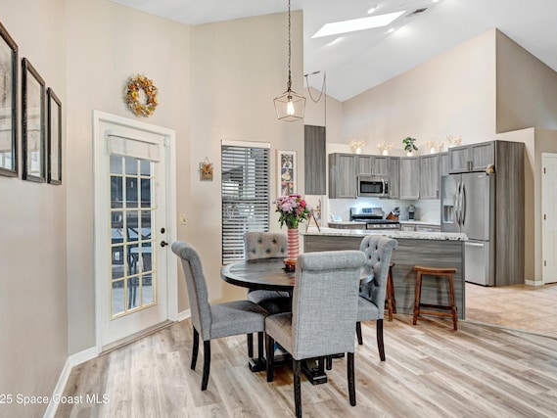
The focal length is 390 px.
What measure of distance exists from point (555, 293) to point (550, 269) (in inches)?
29.9

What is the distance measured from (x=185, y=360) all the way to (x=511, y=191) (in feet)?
17.7

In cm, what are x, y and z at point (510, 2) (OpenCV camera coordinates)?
(348, -309, 570)

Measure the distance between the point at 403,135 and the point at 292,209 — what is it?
6225mm

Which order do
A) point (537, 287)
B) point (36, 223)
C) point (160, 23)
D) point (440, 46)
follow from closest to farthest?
point (36, 223)
point (160, 23)
point (537, 287)
point (440, 46)

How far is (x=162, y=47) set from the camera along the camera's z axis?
402cm

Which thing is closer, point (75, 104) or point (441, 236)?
point (75, 104)

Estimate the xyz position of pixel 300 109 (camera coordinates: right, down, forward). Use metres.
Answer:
(0.25, -1.16, 4.51)

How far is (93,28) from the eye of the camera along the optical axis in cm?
326

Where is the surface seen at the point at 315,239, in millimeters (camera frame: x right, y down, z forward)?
(452, 366, 4672)

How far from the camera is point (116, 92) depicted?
11.4 feet

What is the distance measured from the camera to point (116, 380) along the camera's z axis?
2.84 metres

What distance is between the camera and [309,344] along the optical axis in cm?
235

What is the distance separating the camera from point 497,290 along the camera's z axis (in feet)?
18.4

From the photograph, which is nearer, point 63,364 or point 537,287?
point 63,364

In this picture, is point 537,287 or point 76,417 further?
point 537,287

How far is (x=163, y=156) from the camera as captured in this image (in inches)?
161

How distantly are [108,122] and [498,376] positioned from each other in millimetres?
3746

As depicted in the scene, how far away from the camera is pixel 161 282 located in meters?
4.11

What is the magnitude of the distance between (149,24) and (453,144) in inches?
215

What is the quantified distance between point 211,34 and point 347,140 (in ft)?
19.8

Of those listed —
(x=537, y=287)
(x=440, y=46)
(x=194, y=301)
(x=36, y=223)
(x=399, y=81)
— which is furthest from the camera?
(x=399, y=81)

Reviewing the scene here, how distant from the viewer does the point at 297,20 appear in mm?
5014
